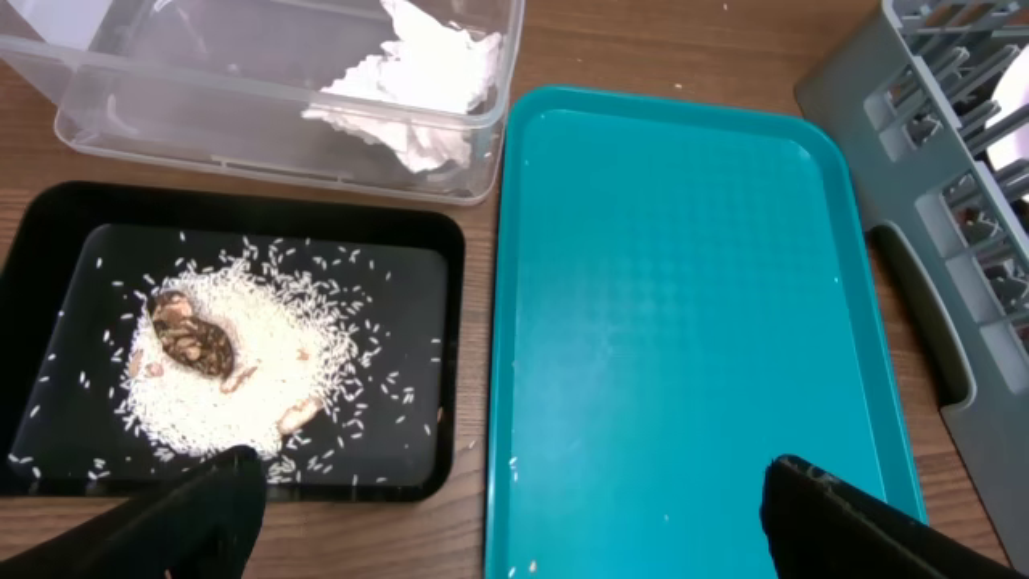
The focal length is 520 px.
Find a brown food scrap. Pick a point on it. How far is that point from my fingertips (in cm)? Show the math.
Where the fingertips would meet: pixel (510, 476), depth: about 9.5 cm
Brown food scrap: pixel (301, 412), depth: about 33.0 cm
Ahead = object depth - fingertip depth = 33.0 - 9.5 = 23.5 cm
Right of the fingertips: about -13.5 cm
Down from the fingertips: about 4.3 cm
Straight-line distance = sqrt(ahead^2 + right^2 + down^2) = sqrt(23.5^2 + (-13.5)^2 + 4.3^2) = 27.4 cm
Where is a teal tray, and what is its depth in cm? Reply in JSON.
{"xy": [692, 354], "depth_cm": 38.7}
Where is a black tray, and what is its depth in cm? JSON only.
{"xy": [90, 219], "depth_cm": 34.7}
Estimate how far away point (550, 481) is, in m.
0.340
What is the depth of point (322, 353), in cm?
34.7
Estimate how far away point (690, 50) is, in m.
0.500
